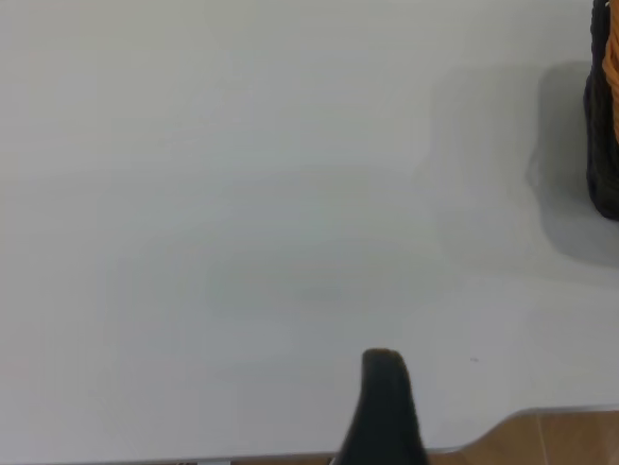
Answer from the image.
Please determine how far apart pixel 247,85 and the black basket at 611,173 are. Report lengths in metres. Answer in JSON.
Answer:
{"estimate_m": 0.315}
